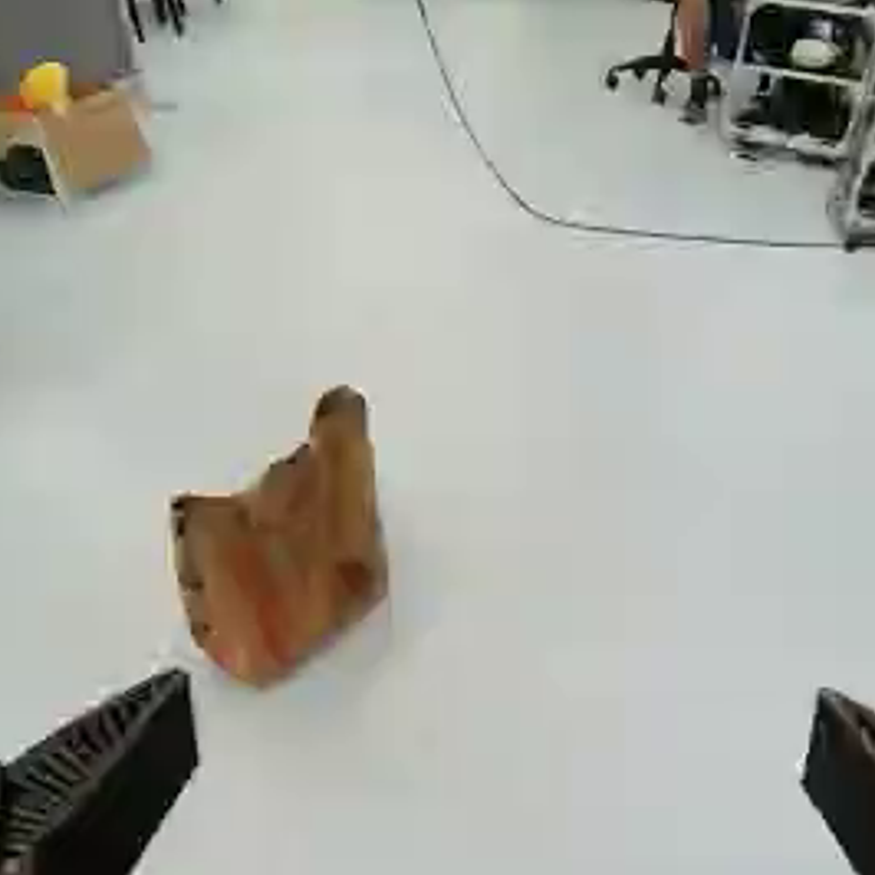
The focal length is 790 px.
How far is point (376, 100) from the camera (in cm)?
369.4
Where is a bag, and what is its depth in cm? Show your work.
Location: (281, 564)
Opposite edges: (188, 617), (373, 486)
Size in pixels = sqrt((373 - 188)^2 + (617 - 486)^2) = 227 px
True size ≈ 32.4 cm
Depth = focal length * true size / size in pixels = 790 * 32.4 / 227 = 112.8 cm
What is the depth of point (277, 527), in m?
1.086
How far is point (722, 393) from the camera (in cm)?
183.0
